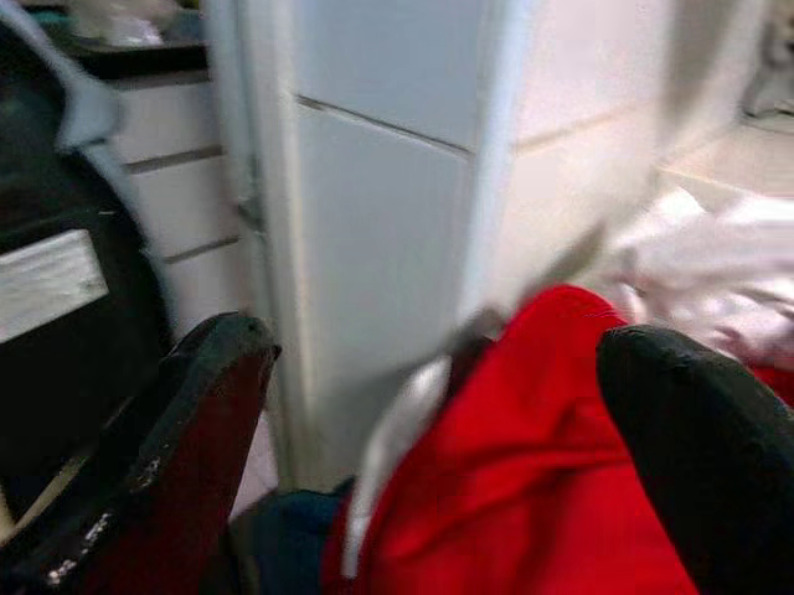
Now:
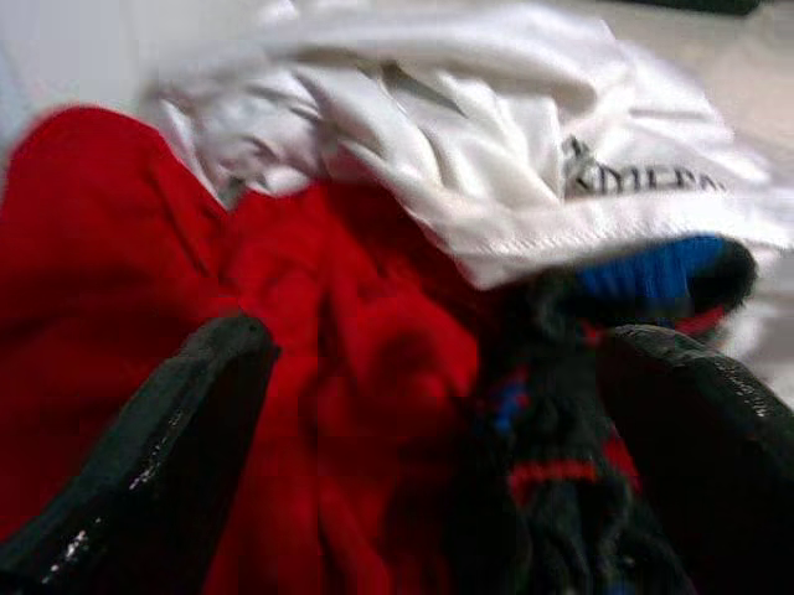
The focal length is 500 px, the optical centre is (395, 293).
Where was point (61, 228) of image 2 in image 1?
[557, 388]
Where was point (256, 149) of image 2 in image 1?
[726, 338]
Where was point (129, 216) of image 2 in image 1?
hidden
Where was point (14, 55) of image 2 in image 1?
[491, 237]
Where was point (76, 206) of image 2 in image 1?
[566, 369]
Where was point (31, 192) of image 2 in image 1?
[529, 353]
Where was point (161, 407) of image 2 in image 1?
on the gripper
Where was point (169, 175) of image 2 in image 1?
hidden
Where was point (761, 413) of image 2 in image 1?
on the gripper
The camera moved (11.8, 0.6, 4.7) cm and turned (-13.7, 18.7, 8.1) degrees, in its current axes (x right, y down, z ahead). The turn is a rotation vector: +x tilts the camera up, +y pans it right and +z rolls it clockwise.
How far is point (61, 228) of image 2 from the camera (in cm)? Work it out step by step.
Same point in image 1: (557, 388)
Lens distortion: small
With the camera's turn undone = (557, 388) rotated by (13.7, -18.7, -8.1) degrees = (390, 254)
Disparity in x = 390 - 61 = 329 px
Pixels from centre = 390 - 395 = -5 px
Depth = (focal length × move right - pixels from centre × move ahead) / disparity = (500 × 11.8 - (-5) × 4.7) / 329 = (5900 - (-23.5)) / 329 = 5923.5 / 329 = 18.0 cm
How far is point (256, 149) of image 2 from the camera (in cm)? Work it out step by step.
Same point in image 1: (726, 338)
Lens distortion: small
With the camera's turn undone = (726, 338) rotated by (13.7, -18.7, -8.1) degrees = (525, 188)
Disparity in x = 525 - 256 = 269 px
Pixels from centre = 525 - 395 = 130 px
Depth = (focal length × move right - pixels from centre × move ahead) / disparity = (500 × 11.8 - 130 × 4.7) / 269 = (5900 - 611) / 269 = 5289 / 269 = 19.7 cm
